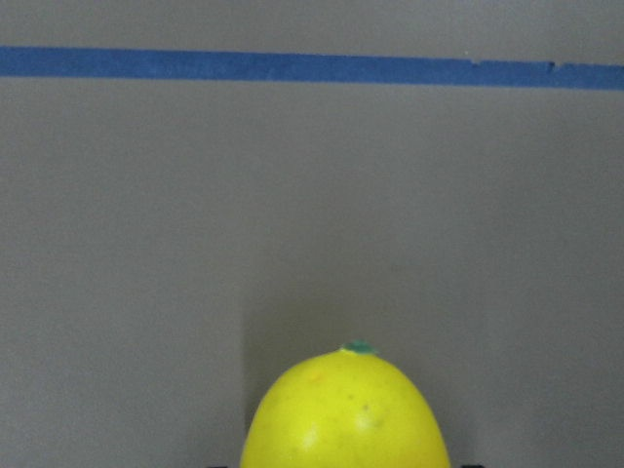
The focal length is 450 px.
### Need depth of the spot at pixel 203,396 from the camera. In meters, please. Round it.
0.16

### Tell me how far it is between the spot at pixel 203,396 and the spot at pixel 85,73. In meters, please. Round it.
0.12

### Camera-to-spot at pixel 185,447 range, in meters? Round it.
0.16

